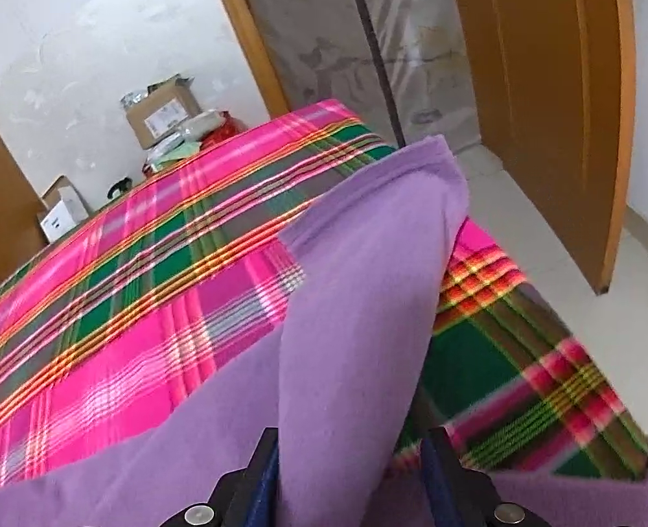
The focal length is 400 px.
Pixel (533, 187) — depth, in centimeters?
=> Around 126.5 centimeters
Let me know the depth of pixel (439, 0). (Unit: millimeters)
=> Around 1348 millimeters
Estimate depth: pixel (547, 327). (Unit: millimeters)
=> Around 148 millimeters
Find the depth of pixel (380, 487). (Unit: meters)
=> Around 0.117 meters
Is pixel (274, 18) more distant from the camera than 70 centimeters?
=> Yep
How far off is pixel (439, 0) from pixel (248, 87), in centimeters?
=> Around 86.3 centimeters
